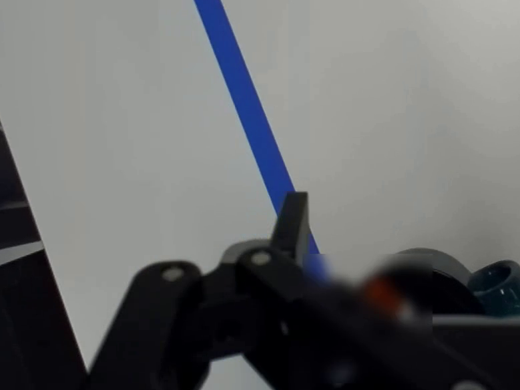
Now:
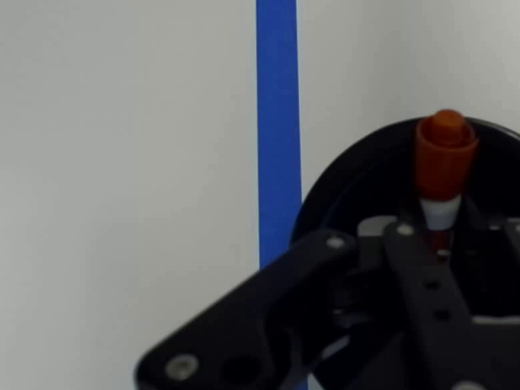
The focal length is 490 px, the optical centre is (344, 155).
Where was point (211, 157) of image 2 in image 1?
hidden
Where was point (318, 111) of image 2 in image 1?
[322, 235]
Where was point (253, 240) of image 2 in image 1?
hidden
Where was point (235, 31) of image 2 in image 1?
[252, 198]
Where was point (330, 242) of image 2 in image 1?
on the gripper
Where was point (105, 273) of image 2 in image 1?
[231, 370]
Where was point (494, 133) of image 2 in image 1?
[415, 269]
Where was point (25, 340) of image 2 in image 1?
out of view
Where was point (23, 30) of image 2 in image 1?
[118, 236]
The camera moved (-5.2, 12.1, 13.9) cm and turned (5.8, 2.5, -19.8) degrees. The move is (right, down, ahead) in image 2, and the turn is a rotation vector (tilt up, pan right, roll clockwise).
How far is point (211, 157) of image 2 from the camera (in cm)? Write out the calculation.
Match in image 1: hidden, so can't triangulate
Estimated depth ≈ 27.6 cm
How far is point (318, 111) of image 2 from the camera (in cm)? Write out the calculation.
Match in image 1: (322, 235)
Lens distortion: small
Without the rotation = (322, 235) rotated by (-5.8, -2.5, 19.8) degrees = (265, 270)
Parallax in y = 270 - 111 = 159 px
Pixels from centre = 270 - 155 = 115 px
Depth = (focal length × move down - pixels from centre × move ahead) / parallax = (490 × 12.1 - 115 × 13.9) / 159 = (5929 - 1598.5) / 159 = 4330.5 / 159 = 27.2 cm
